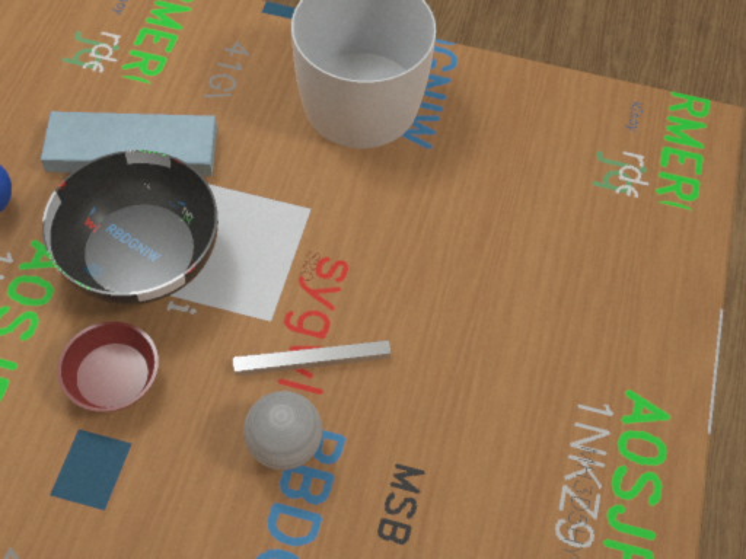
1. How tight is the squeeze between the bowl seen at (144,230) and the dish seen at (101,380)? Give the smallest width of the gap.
about 1.0cm
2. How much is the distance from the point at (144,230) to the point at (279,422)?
about 17.1cm
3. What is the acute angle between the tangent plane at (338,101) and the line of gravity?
about 2 degrees
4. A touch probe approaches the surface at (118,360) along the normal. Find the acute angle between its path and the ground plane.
about 90 degrees
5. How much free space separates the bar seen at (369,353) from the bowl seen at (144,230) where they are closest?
about 5.1cm
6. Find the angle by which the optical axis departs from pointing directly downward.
about 30 degrees
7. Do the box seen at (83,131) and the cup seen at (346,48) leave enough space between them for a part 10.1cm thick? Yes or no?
no
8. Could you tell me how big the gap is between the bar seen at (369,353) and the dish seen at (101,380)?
about 4.3cm
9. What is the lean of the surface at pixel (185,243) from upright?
about 88 degrees
